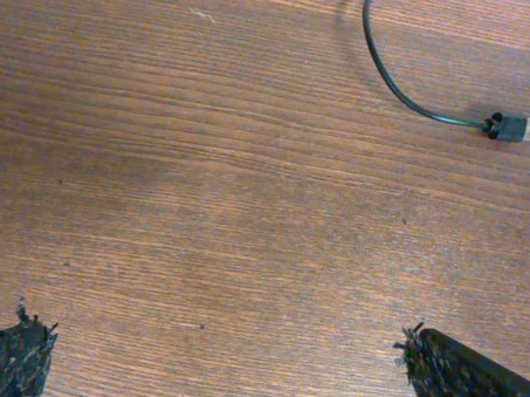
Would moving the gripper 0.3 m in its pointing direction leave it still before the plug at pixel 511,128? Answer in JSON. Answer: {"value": false}
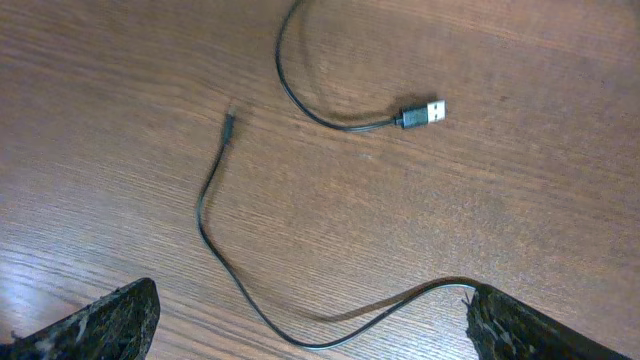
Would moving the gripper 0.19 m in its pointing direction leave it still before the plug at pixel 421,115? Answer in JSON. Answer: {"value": false}
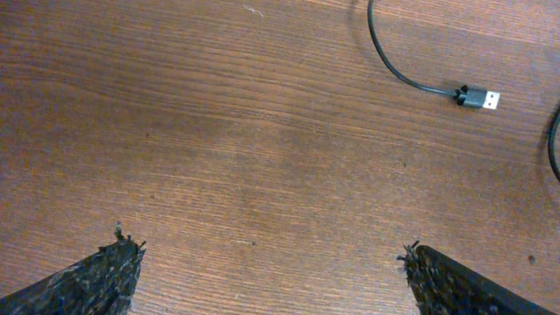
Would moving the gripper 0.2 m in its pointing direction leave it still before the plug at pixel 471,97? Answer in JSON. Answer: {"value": false}
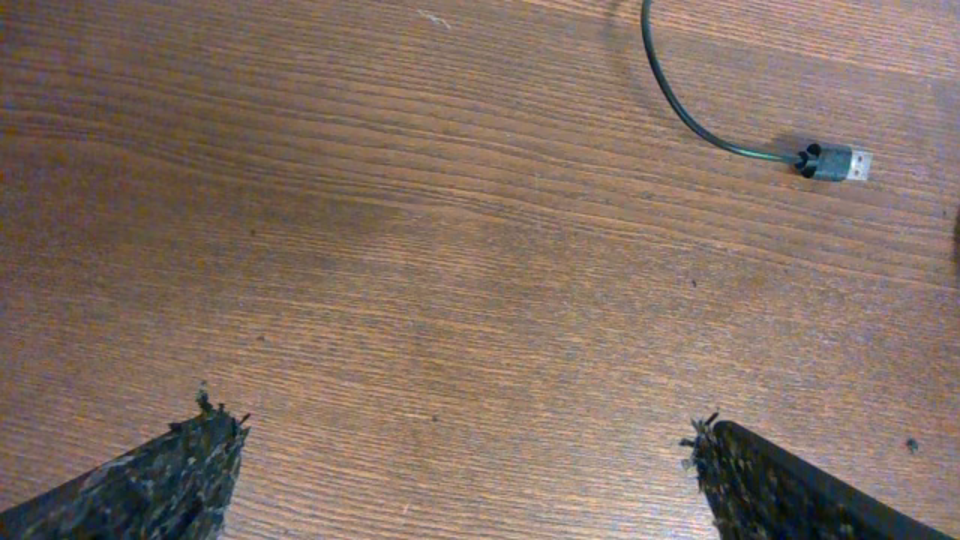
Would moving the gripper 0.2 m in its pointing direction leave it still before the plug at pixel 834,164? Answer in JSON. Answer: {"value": false}
